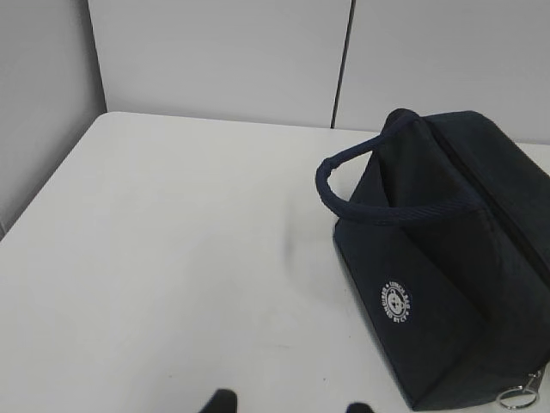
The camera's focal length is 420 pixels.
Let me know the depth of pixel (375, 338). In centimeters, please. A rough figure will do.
roughly 37 centimeters
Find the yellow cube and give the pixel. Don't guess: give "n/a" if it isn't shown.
n/a
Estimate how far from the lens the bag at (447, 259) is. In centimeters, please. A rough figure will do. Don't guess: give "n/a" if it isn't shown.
roughly 30 centimeters
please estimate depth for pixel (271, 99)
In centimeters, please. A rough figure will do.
roughly 62 centimeters
